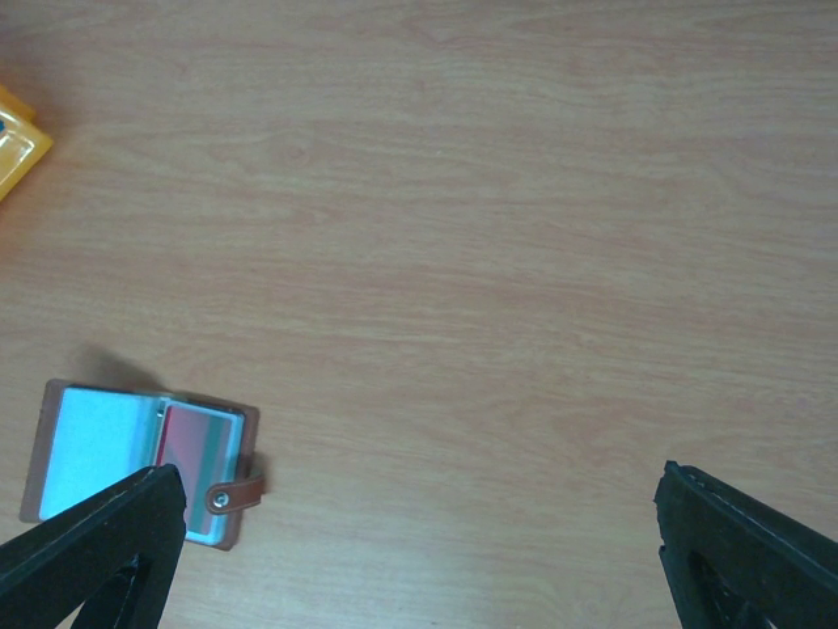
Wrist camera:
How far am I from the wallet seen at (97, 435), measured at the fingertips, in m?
0.364 m
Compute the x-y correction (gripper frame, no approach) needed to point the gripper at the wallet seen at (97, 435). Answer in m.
0.233 m to the left, then 0.171 m down
